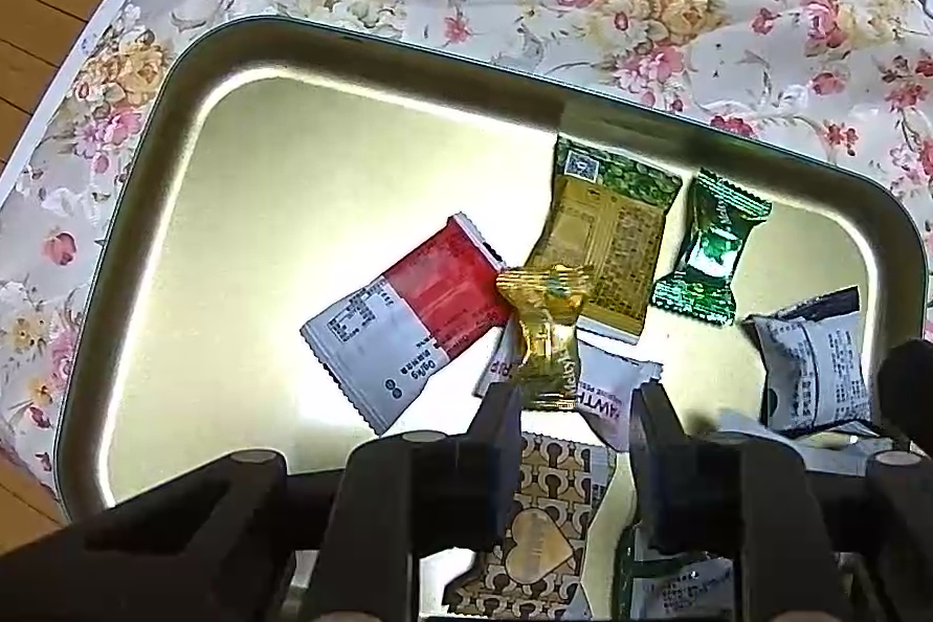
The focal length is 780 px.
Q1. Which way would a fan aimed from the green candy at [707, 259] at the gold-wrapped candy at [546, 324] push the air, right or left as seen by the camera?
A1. left

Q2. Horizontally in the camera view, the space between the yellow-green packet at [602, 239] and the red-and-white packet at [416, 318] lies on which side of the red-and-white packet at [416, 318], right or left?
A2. right

